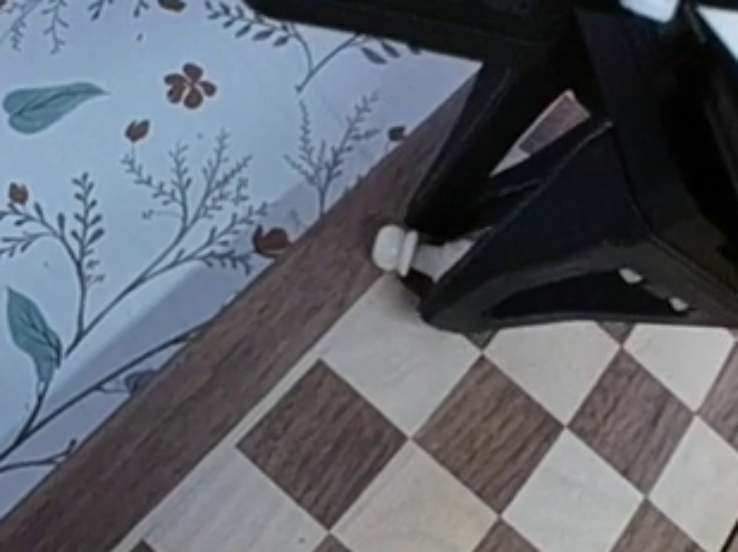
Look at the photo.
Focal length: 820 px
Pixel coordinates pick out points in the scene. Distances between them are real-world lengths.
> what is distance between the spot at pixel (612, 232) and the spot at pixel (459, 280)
2.0 in
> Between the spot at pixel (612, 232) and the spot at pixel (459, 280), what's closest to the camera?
the spot at pixel (612, 232)
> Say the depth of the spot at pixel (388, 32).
4.3 in
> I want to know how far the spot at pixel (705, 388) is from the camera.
8.7 in
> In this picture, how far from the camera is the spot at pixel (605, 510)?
7.9 in
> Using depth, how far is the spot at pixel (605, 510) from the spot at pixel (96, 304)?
5.8 in
